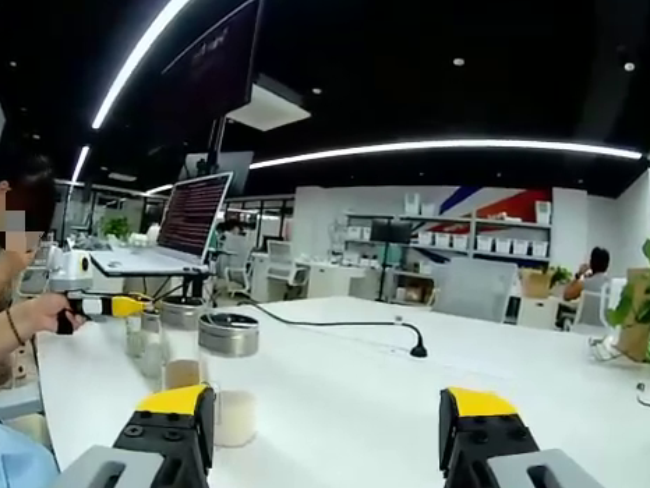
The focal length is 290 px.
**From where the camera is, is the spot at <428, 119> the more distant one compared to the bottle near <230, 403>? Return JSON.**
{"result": true}

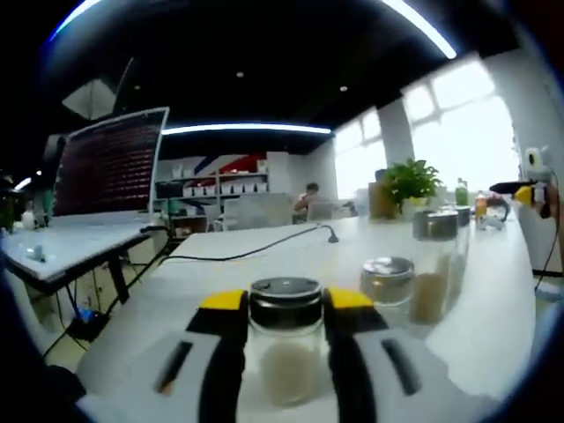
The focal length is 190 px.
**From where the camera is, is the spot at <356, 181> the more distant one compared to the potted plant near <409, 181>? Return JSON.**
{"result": true}

